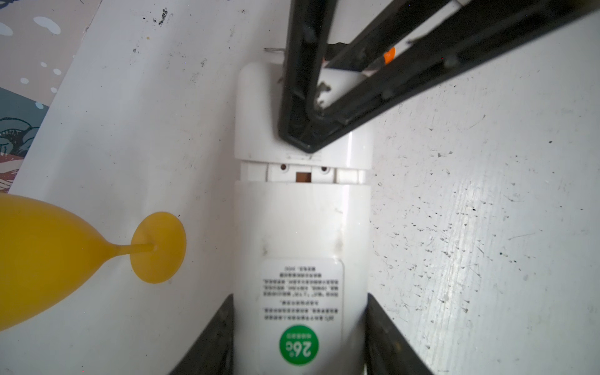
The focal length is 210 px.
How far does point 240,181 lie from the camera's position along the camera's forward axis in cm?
8.2

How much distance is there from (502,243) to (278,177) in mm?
210

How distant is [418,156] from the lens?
204mm

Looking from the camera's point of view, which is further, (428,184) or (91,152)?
(91,152)

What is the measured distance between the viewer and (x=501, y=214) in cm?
18.2

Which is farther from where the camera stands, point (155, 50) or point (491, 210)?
point (155, 50)

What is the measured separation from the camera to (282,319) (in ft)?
0.258

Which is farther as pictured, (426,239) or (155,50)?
(155,50)

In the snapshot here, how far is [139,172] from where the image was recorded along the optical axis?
0.270 m

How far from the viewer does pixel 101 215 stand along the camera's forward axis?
27.0 centimetres

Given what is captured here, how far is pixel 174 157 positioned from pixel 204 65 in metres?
0.121

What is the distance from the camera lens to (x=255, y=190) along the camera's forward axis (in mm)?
80

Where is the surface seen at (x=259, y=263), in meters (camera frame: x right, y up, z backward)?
(-0.015, -0.028, -0.079)

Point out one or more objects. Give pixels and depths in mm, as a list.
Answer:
- cover (260, 113): 79 mm
- remote (302, 227): 79 mm

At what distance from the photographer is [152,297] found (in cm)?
23.5

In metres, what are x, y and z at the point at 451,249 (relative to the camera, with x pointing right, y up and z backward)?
(0.134, -0.055, -0.184)

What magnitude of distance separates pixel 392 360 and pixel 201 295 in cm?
21.6
